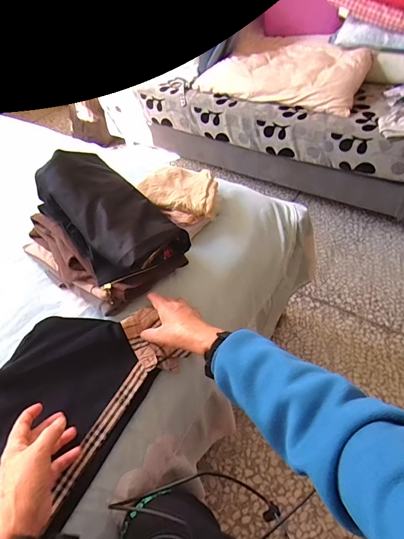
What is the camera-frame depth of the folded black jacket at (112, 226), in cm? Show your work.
Edge pixels: (40, 167), (154, 268)
True size across the line of sight ≈ 28.3 cm
Size in the image = √((154 - 40)² + (268 - 167)²) = 152 px
Focal length ≈ 350 px
Depth = focal length · true size / size in the image = 350 · 28.3 / 152 = 65.2 cm
